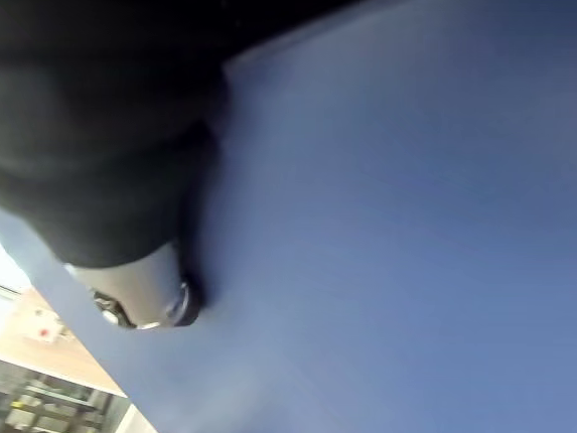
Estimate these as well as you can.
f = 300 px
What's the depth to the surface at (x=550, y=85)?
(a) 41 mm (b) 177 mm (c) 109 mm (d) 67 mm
a
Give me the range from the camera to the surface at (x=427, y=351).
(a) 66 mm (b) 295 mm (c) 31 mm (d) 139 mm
a
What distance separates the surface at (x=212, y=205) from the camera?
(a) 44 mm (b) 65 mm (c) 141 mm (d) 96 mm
b
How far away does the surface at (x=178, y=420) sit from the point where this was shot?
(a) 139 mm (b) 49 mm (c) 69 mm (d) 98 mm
a
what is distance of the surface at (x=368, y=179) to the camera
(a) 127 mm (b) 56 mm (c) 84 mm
b
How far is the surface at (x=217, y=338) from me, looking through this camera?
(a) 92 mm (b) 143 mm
a
